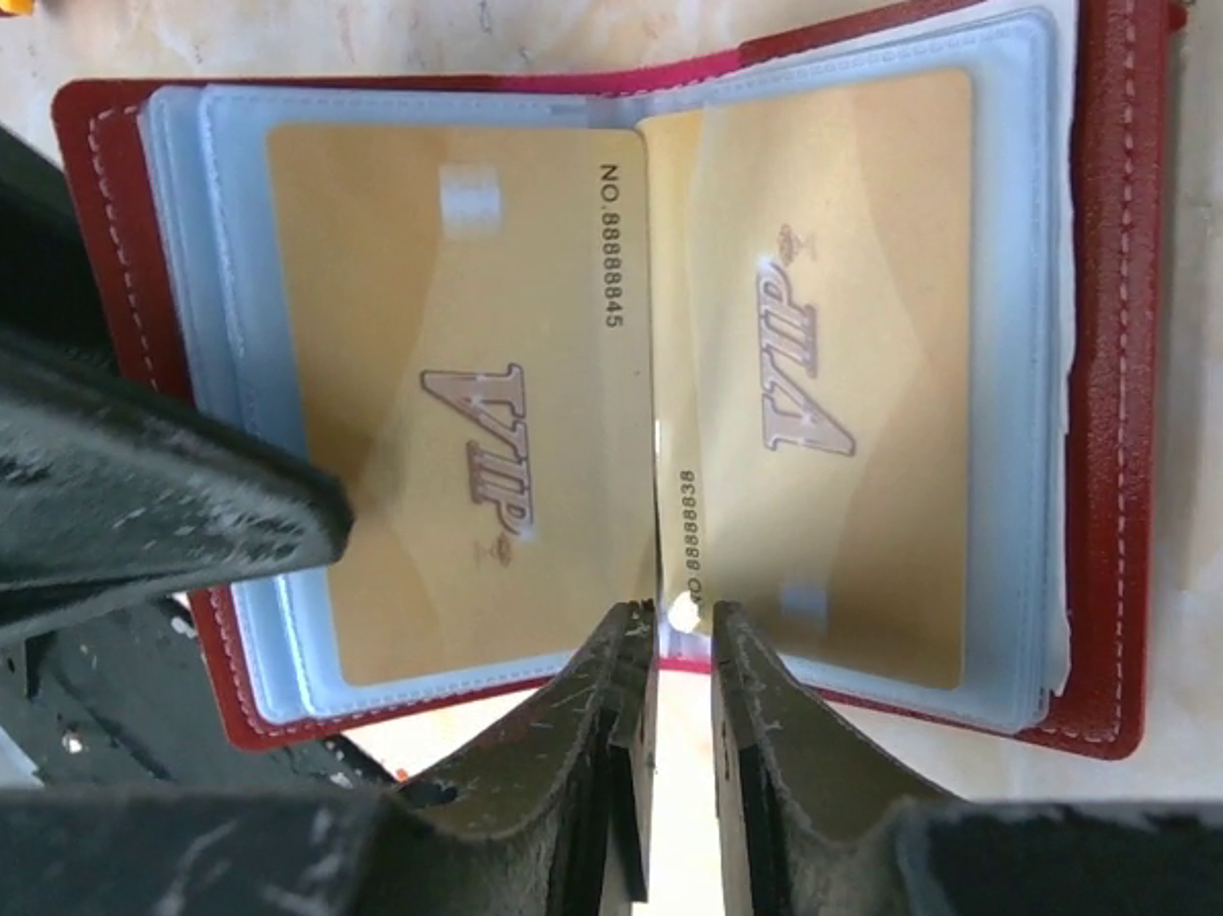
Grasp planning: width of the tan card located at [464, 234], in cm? ~5.3 centimetres
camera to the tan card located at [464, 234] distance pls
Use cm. ~12.9 centimetres
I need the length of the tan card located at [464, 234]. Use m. ~0.083 metres
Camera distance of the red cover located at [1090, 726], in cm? ~12.1 centimetres
